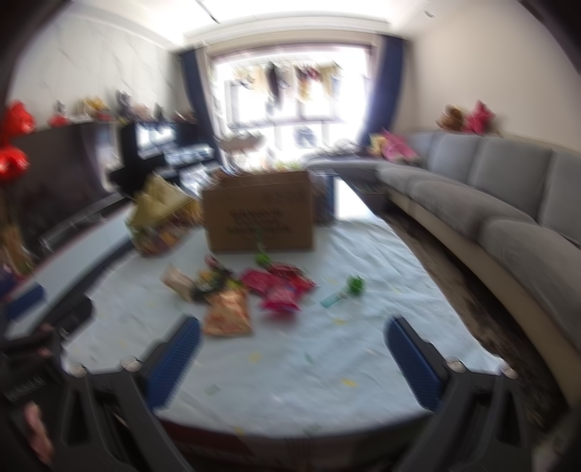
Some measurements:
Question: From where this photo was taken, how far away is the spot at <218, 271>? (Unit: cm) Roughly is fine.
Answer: About 38 cm

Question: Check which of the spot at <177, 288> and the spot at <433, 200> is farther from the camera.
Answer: The spot at <433, 200>

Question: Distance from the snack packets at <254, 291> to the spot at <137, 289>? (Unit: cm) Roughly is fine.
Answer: About 25 cm

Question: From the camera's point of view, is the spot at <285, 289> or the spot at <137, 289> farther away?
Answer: The spot at <137, 289>

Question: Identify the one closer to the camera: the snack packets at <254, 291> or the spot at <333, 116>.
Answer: The snack packets at <254, 291>

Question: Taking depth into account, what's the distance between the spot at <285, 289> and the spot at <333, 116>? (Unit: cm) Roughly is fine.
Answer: About 426 cm

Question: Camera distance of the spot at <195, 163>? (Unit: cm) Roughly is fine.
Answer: About 228 cm

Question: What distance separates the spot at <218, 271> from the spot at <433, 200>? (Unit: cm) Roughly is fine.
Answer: About 111 cm

